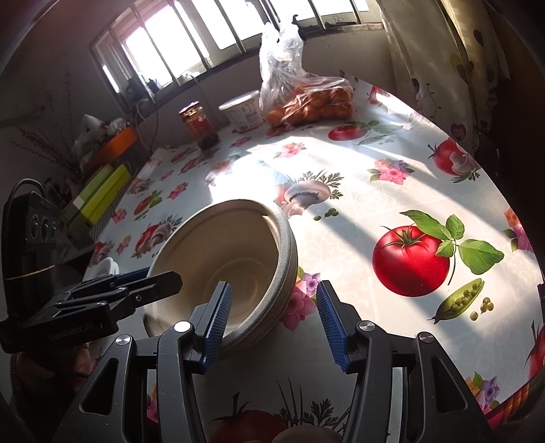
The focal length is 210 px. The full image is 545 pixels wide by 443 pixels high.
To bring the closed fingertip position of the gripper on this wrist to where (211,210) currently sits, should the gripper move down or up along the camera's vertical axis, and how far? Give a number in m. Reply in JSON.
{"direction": "up", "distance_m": 0.056}

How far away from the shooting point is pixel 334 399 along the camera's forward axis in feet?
0.327

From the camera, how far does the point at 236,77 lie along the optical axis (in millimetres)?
573

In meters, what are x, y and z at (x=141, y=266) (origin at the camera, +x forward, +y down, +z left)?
(0.284, 0.055, 0.208)

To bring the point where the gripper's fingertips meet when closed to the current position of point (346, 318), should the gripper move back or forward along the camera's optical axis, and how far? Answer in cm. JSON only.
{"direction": "back", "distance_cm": 5.0}

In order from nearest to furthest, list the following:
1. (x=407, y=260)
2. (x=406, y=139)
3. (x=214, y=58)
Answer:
(x=407, y=260) → (x=406, y=139) → (x=214, y=58)

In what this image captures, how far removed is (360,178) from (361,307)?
0.500ft

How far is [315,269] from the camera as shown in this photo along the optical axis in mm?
173

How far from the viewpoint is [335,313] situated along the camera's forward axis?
85mm

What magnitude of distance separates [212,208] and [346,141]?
23.7cm

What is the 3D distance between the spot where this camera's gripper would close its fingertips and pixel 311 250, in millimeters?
71

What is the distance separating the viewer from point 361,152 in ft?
0.852

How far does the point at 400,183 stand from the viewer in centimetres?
19.6

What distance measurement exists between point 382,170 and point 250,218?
17.0 centimetres

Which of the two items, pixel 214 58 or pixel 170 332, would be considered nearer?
pixel 170 332

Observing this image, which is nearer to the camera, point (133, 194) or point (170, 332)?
point (170, 332)

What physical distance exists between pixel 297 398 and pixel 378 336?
0.289 ft

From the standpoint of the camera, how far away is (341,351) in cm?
6.7

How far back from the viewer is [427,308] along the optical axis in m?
0.112

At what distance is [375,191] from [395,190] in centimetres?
2.3

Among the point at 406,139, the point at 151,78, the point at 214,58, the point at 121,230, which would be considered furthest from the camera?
the point at 151,78

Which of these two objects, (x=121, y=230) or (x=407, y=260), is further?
(x=121, y=230)

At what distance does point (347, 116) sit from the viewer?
1.130ft

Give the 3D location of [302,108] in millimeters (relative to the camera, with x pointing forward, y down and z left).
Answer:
(379, -256, -64)

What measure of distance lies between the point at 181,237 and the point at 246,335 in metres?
0.118

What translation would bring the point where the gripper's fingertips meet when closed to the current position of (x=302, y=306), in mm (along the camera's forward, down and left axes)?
(27, 22, -23)

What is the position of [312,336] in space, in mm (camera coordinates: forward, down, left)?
(136, 76, -29)
